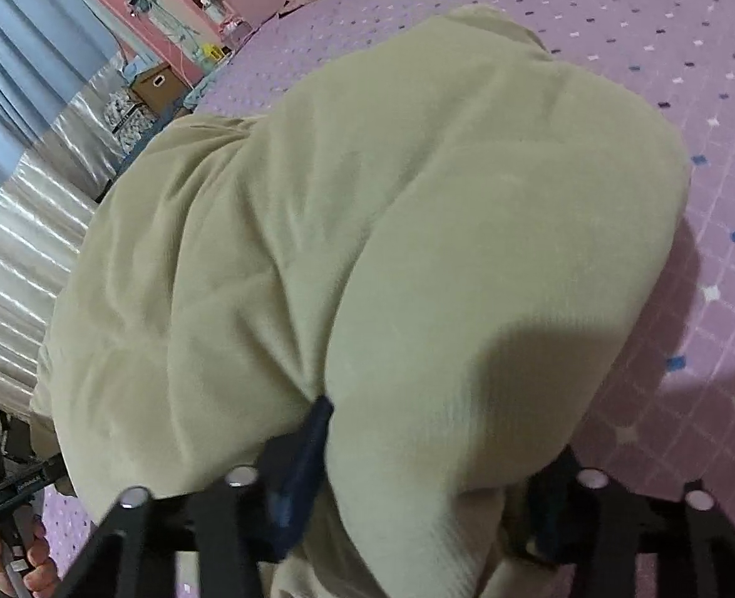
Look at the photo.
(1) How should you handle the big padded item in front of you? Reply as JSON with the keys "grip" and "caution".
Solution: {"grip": "pinch a thick fold firmly between the fingers", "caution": "lift slowly, as it is floppy and may sag or slip"}
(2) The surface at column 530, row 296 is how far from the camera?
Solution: 7.6 cm
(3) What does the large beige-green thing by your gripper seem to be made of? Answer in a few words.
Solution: Soft, padded fabric
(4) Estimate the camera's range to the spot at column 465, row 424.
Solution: 7.3 cm
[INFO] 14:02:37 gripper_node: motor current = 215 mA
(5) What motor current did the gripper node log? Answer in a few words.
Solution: 215 mA
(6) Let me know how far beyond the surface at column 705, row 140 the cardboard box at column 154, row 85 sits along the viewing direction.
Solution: 147.5 cm
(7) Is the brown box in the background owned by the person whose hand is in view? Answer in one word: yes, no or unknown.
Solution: Unknown
